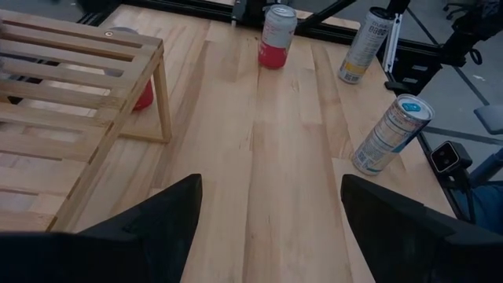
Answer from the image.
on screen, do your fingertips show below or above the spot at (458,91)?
below

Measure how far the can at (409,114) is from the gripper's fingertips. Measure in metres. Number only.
0.305

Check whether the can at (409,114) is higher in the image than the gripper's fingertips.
yes

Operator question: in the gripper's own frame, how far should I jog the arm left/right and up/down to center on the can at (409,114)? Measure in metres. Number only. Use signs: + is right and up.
0.197, -0.022

